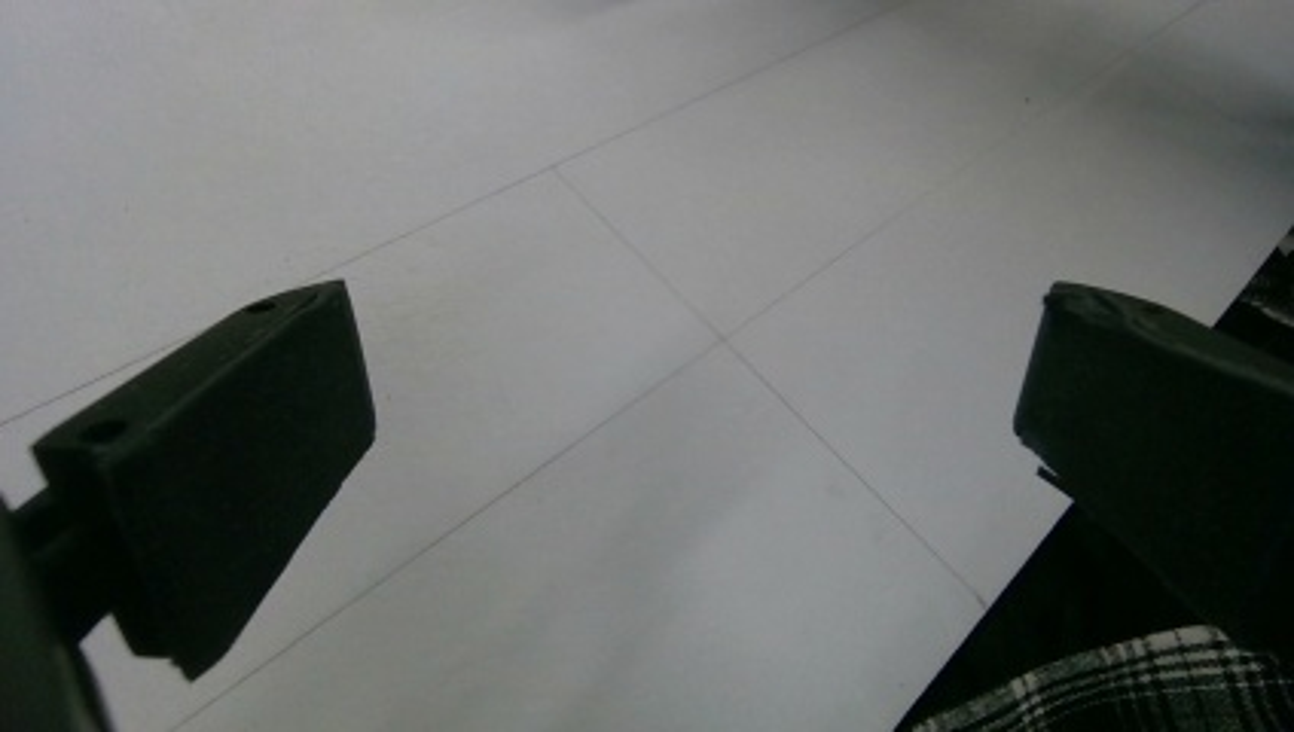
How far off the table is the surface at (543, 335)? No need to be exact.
0 inches
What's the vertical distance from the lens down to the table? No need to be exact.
7 inches
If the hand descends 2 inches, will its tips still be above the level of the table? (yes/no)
yes
